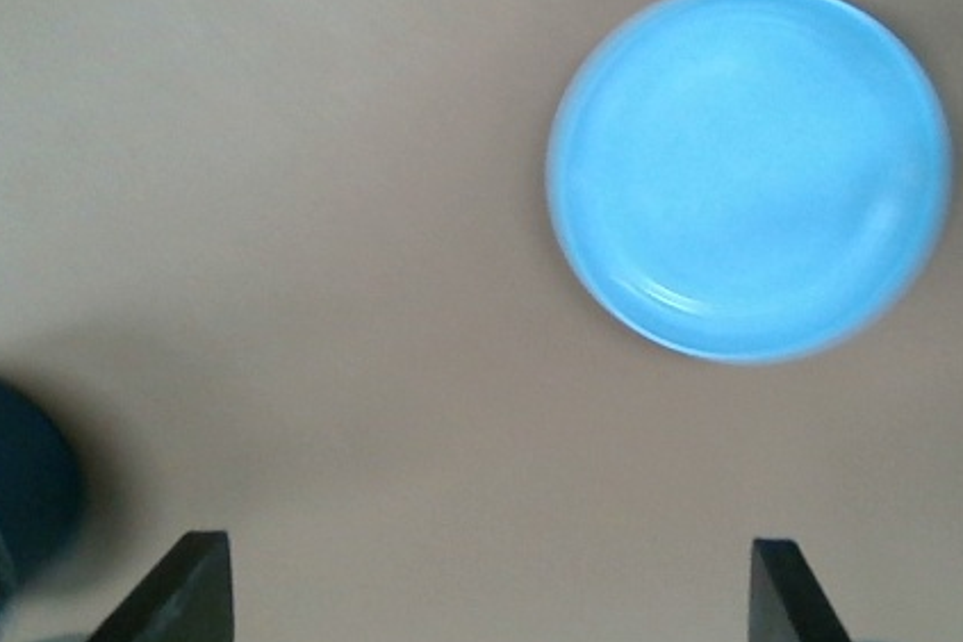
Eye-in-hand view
### gripper to the plate at pixel (x=750, y=151) move?? left right up down fwd back
a: 117 mm left, 67 mm up and 313 mm forward b: 117 mm right, 67 mm up and 313 mm forward c: 117 mm left, 67 mm down and 313 mm forward d: 117 mm right, 67 mm down and 313 mm forward
b

